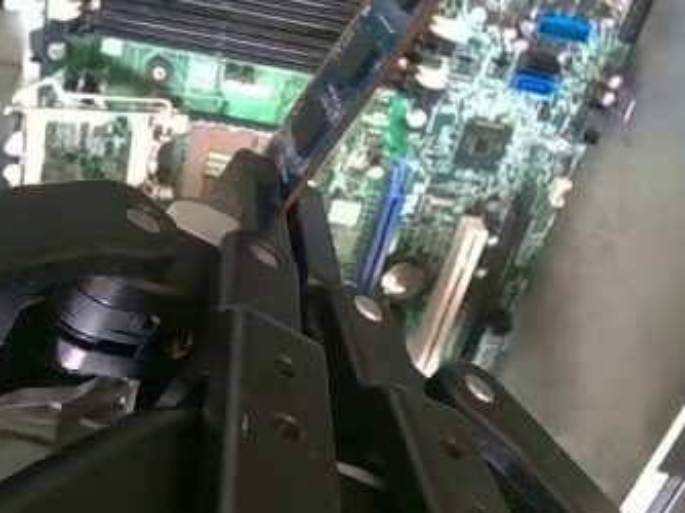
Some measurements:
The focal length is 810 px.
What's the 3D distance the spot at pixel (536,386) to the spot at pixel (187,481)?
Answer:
34.3 cm
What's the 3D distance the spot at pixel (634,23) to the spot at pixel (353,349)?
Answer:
28.3 cm
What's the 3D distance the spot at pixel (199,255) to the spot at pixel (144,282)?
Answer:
1.3 cm
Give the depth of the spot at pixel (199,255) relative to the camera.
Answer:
11.8 cm
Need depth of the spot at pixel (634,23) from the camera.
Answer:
34.5 cm
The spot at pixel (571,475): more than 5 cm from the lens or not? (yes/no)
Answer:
yes
